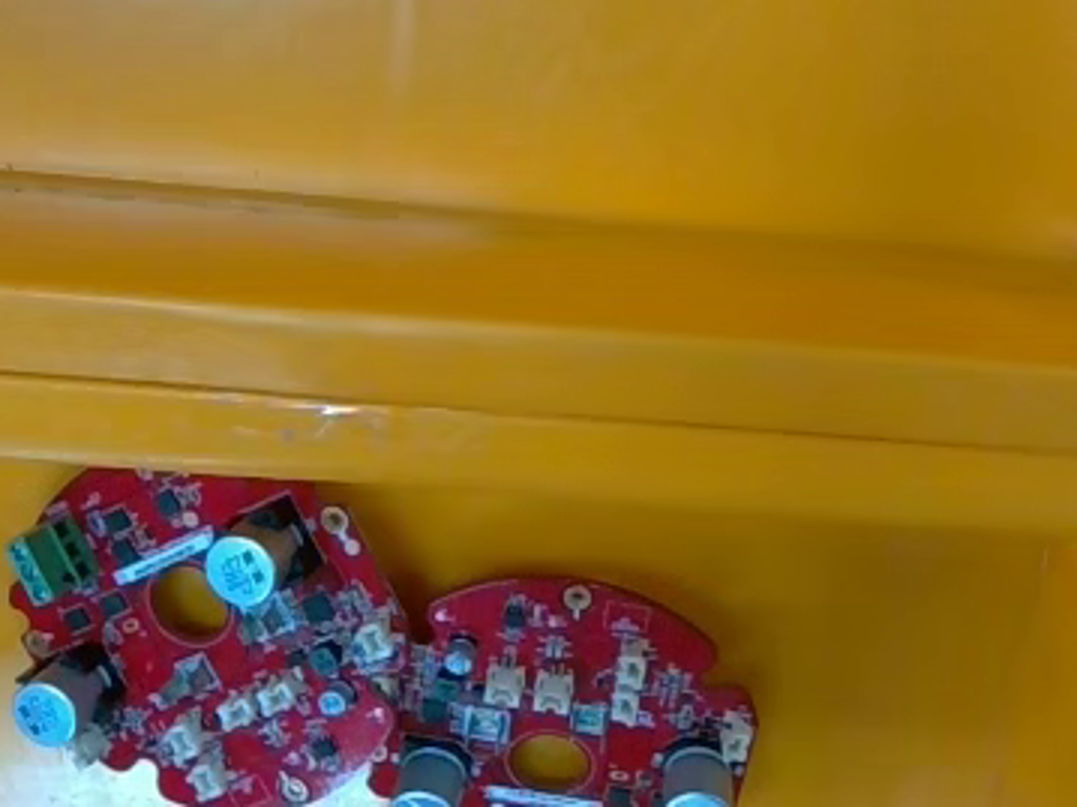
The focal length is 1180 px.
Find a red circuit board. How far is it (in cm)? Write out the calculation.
Position in the image: (310, 685)
Edge pixels: (28, 629), (405, 659)
Size in the image = sqrt((405 - 28)^2 + (659 - 629)^2) = 378 px
True size: about 8.8 cm
Depth = focal length * true size / size in the image = 1180 * 8.8 / 378 = 27.5 cm
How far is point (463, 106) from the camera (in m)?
0.24
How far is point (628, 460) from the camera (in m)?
0.20
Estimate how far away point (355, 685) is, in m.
0.27
